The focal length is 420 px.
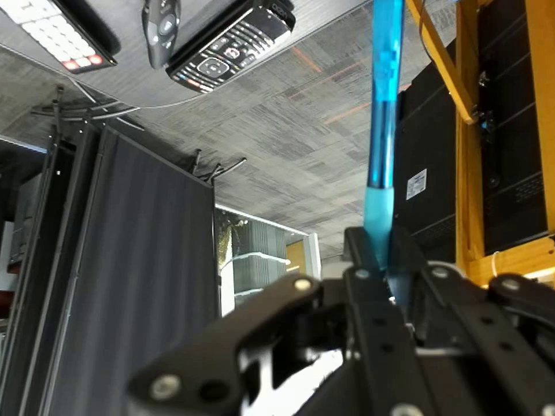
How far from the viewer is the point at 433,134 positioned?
1.27 meters

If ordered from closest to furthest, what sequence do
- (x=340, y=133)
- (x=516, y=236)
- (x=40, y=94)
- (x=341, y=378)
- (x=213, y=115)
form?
(x=341, y=378) < (x=516, y=236) < (x=40, y=94) < (x=213, y=115) < (x=340, y=133)

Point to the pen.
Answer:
[385,116]

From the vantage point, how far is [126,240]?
2123mm

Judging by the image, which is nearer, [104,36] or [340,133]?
[104,36]

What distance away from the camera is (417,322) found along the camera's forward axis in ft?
0.42

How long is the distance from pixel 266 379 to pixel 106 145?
2.16 meters

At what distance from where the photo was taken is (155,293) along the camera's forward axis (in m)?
2.21

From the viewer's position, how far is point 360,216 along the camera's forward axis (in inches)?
148.24

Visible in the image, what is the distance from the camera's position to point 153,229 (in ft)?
7.53

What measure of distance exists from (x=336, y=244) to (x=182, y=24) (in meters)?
4.25

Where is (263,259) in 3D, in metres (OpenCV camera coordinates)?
(-0.118, 0.461, 3.777)

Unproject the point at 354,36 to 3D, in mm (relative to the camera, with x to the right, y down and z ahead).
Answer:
(306, -686, 1682)

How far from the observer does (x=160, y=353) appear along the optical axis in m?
2.16

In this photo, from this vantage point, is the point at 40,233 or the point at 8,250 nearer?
the point at 40,233

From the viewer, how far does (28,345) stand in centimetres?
182.2

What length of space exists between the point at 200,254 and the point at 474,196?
1.91 metres

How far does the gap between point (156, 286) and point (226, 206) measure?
3.930ft
